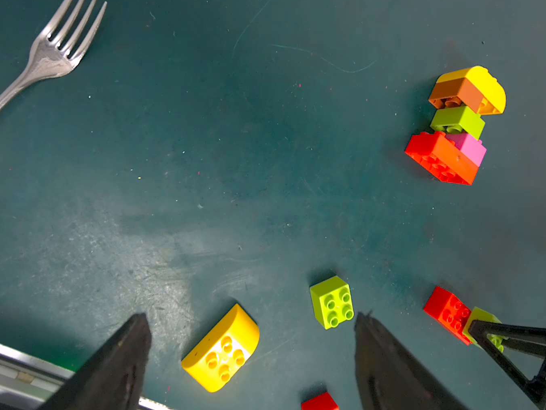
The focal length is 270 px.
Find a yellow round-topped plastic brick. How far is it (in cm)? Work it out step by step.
Position in the image: (224, 349)
Edges: (208, 333), (241, 366)
Apparent span = sqrt((241 - 208)^2 + (366 - 333)^2) = 47 px
Physical span: about 3.6 cm
Distance from the camera = focal length * physical span / apparent span = 270 * 3.6 / 47 = 20.7 cm
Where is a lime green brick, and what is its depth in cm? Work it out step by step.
Position in the image: (330, 293)
Edges: (313, 306), (350, 298)
Apparent span = sqrt((350 - 313)^2 + (306 - 298)^2) = 38 px
Physical span: about 3.5 cm
Distance from the camera = focal length * physical span / apparent span = 270 * 3.5 / 38 = 24.9 cm
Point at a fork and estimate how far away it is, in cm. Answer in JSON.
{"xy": [54, 58], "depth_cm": 18.2}
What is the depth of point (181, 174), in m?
0.215
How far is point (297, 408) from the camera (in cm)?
26.5
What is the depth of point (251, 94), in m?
0.227
